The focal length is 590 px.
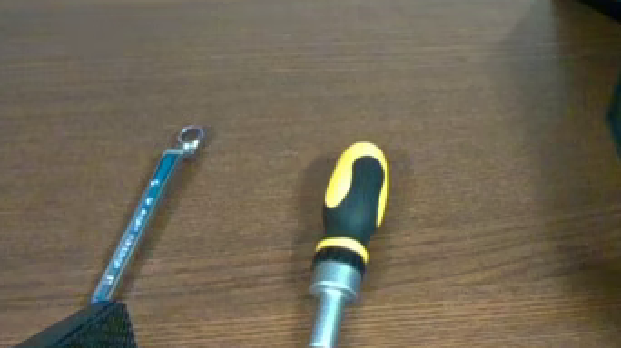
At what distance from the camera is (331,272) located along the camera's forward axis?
265 mm

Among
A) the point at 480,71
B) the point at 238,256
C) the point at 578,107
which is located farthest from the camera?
the point at 480,71

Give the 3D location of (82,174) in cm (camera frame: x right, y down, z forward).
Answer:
(-12.4, -0.1, 35.5)

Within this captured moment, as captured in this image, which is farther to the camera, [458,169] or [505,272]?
[458,169]

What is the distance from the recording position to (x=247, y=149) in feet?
1.16

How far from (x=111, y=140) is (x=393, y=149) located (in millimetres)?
166

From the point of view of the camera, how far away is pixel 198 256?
0.31m

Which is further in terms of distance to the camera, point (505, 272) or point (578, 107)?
point (578, 107)

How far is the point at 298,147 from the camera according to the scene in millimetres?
351

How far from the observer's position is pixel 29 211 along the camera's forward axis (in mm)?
341

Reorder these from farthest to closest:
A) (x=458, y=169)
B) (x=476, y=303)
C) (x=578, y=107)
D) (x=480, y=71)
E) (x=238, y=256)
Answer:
1. (x=480, y=71)
2. (x=578, y=107)
3. (x=458, y=169)
4. (x=238, y=256)
5. (x=476, y=303)

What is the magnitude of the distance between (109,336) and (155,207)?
238 millimetres

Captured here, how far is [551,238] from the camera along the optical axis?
286mm

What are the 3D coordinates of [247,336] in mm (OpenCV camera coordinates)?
(-26, 71, 275)

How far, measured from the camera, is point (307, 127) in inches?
14.20

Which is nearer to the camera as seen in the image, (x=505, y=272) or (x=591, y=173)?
(x=505, y=272)

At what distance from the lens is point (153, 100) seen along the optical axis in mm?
393

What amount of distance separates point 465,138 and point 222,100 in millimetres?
155

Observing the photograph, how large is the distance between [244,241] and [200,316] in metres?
0.04

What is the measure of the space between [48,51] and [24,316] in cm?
21.6

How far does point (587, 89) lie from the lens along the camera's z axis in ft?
1.17

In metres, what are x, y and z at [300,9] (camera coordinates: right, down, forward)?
(-0.007, -0.126, 0.450)

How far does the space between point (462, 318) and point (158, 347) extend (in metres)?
0.13
